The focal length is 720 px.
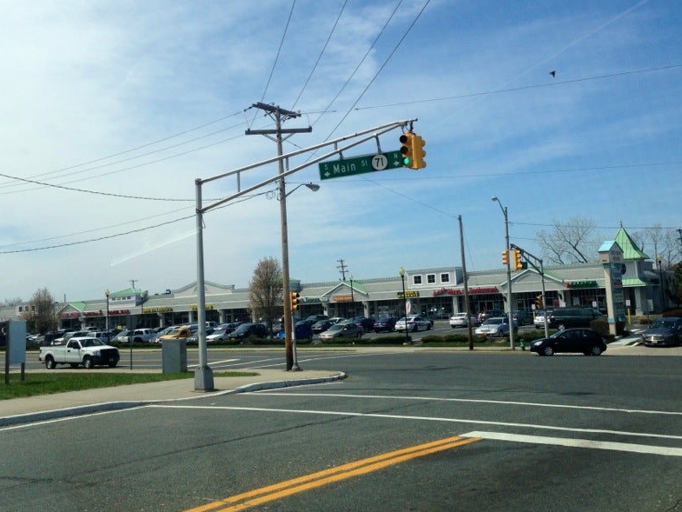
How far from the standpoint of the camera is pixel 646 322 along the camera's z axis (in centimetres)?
6192

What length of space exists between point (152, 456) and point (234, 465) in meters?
1.52

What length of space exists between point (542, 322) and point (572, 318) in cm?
383

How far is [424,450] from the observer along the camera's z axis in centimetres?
978

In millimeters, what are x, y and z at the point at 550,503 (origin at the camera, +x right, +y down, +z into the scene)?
(2021, 2391, 7054)

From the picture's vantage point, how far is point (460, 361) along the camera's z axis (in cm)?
3196

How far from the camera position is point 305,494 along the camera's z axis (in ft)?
24.7

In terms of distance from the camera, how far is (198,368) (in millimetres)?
20576

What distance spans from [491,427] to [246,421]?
458cm

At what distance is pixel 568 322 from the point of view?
176 feet

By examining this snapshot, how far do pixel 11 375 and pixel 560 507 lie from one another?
2852 centimetres

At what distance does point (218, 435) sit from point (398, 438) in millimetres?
2977

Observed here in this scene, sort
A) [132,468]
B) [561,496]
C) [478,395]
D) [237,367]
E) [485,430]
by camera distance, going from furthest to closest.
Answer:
[237,367], [478,395], [485,430], [132,468], [561,496]

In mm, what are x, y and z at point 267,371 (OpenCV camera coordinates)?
(-2969, 4633, 28854)

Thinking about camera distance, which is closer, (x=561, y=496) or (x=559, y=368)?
(x=561, y=496)

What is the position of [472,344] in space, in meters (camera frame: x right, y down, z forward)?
(8.00, 5.40, 44.16)

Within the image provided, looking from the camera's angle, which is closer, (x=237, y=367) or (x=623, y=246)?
(x=237, y=367)

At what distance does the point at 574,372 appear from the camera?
23622mm

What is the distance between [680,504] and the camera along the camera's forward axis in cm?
707

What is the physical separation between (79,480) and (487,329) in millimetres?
47666

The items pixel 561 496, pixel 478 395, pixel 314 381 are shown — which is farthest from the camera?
pixel 314 381

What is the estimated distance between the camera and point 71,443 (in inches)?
457
